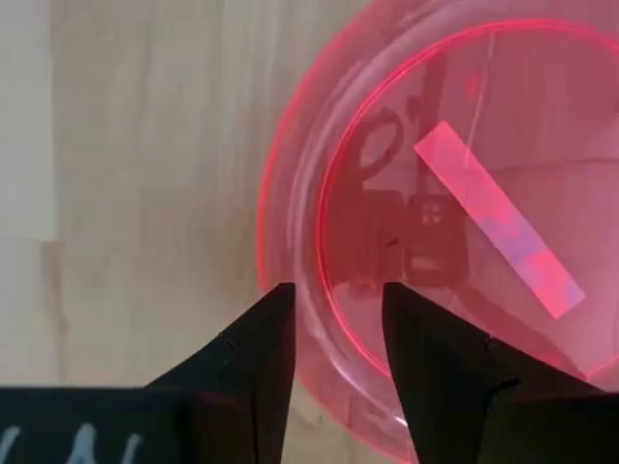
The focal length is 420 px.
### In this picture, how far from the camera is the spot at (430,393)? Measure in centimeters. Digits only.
7.6

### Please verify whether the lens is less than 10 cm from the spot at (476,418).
yes

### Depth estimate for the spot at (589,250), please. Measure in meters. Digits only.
0.135

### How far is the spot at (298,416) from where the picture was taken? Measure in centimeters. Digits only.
13.8

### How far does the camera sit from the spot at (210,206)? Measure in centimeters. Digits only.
12.4

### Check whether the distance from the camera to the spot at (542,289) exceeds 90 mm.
yes

